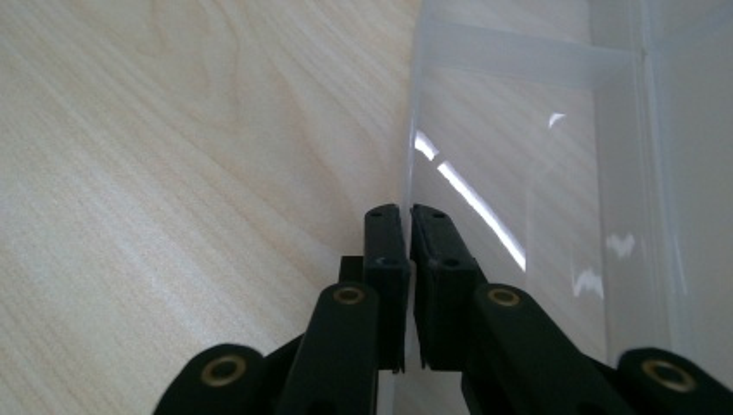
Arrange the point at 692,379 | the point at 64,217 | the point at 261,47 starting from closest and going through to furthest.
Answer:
the point at 692,379
the point at 64,217
the point at 261,47

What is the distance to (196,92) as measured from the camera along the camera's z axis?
0.12 m

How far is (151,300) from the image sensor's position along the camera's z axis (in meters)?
0.11

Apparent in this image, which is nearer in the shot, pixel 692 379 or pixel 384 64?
pixel 692 379

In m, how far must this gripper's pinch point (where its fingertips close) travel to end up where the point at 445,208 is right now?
0.02

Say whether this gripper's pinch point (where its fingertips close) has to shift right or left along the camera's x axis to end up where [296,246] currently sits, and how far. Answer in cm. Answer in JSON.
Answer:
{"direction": "left", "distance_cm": 3.0}

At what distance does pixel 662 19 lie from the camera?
11.9 cm

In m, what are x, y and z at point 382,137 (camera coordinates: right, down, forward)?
(0.006, -0.024, 0.125)

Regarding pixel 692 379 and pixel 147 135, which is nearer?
pixel 692 379

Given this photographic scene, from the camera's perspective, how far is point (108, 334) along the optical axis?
102mm

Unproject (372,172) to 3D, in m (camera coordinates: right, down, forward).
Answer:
(0.002, -0.012, 0.121)

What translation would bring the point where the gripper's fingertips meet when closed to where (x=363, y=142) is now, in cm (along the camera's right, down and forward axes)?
(-0.9, -3.0, 1.1)

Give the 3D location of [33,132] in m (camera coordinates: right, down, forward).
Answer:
(-0.102, -0.024, 0.115)

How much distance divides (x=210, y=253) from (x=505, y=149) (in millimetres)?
101

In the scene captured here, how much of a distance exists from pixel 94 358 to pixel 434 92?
0.428 ft

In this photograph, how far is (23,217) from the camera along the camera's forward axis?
108 millimetres

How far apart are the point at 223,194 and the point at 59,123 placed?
5.7 centimetres

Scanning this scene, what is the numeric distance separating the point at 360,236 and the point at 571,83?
0.10m

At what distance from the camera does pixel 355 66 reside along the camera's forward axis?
13.1 cm

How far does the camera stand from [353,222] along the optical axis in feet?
0.38

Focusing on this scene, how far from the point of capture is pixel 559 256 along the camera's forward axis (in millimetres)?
120

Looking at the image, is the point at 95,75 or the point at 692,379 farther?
the point at 95,75

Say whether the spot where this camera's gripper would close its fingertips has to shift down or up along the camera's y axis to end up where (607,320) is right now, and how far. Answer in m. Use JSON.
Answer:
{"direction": "down", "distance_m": 0.027}

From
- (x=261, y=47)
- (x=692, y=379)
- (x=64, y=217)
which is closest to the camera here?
(x=692, y=379)

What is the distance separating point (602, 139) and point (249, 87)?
0.12 m

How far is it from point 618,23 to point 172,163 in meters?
0.16

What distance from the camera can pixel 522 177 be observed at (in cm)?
12.5
